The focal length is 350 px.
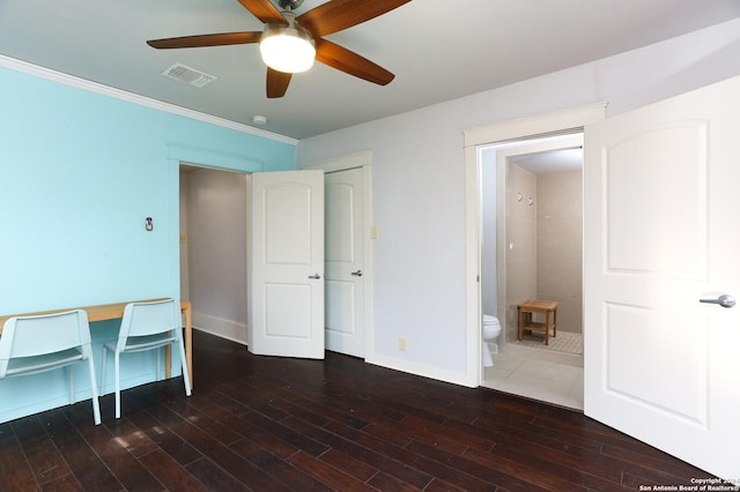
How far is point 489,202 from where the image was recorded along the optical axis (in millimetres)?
4082

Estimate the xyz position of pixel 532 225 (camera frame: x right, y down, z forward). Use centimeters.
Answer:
(230, -29, 502)

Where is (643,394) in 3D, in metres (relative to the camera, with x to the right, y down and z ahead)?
(1.59, 0.86, 2.05)

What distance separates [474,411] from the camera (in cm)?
247

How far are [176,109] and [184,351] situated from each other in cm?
209

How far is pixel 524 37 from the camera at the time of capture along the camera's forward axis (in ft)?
6.84

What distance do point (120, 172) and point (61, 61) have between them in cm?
80

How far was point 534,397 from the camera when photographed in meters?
2.70

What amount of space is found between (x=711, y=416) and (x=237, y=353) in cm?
376

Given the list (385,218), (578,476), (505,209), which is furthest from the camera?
(505,209)

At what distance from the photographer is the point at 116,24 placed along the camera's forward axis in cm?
196

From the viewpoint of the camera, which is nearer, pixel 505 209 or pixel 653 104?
pixel 653 104

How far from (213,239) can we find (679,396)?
4.83 m

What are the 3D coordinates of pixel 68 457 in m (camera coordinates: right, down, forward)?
(-1.67, 1.18, 1.96)

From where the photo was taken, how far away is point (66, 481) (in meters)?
1.77

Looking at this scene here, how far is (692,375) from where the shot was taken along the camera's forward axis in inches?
72.9

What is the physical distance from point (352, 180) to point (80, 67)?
228cm

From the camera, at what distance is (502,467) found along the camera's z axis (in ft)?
6.08

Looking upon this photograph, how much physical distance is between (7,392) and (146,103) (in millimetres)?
2308

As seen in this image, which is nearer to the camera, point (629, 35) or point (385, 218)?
point (629, 35)

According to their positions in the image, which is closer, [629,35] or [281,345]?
[629,35]

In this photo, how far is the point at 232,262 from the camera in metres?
4.50

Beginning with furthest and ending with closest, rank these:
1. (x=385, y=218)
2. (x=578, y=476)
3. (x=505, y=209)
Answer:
(x=505, y=209) > (x=385, y=218) > (x=578, y=476)
